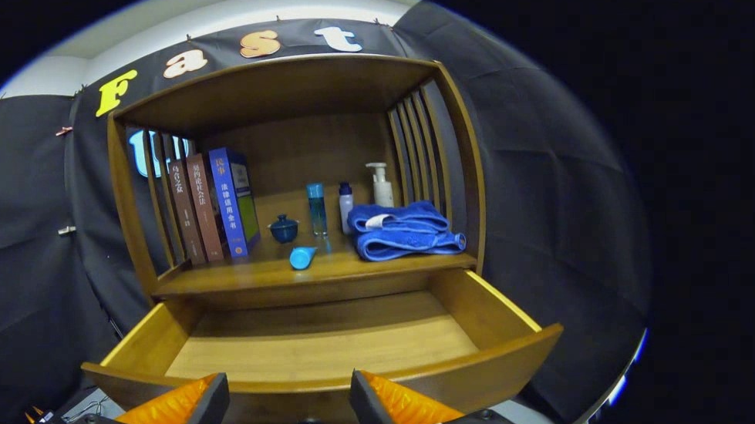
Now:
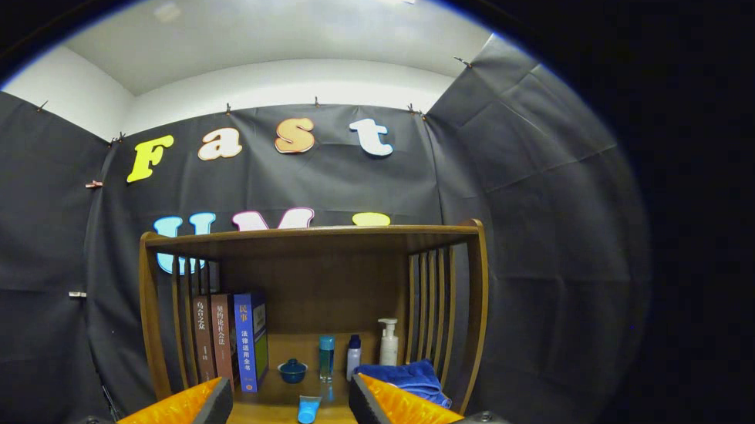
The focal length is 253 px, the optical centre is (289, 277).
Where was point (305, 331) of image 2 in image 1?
[292, 189]
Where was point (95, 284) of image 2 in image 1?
[82, 215]
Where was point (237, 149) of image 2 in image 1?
[203, 62]
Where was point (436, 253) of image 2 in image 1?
[410, 99]
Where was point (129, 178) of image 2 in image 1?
[98, 113]
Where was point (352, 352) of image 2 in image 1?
[343, 199]
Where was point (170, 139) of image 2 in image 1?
[133, 73]
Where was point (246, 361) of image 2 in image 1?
[231, 218]
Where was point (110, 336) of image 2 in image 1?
[106, 262]
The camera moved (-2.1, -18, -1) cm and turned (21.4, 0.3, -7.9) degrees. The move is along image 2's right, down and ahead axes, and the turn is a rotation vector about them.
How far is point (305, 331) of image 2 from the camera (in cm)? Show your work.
In image 1: (292, 189)
Lens distortion: too large to triangulate
Depth by eye ≈ 69.9 cm
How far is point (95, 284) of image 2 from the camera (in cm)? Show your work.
In image 1: (82, 215)
Lens distortion: too large to triangulate
Depth by eye ≈ 101.3 cm
